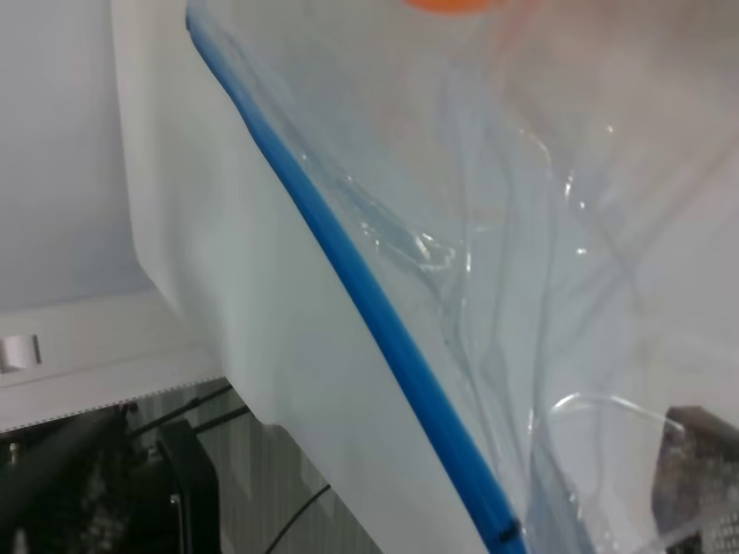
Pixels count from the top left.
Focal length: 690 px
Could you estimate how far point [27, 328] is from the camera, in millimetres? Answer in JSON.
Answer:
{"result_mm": 1462}
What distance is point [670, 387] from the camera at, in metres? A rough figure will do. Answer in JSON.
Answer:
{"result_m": 0.23}
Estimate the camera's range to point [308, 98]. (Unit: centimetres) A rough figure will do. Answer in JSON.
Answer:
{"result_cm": 41}
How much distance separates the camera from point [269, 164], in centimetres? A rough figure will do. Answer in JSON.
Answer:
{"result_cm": 48}
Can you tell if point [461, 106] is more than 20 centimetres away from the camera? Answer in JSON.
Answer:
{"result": true}
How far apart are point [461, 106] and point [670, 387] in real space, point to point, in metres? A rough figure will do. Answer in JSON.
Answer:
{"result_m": 0.14}
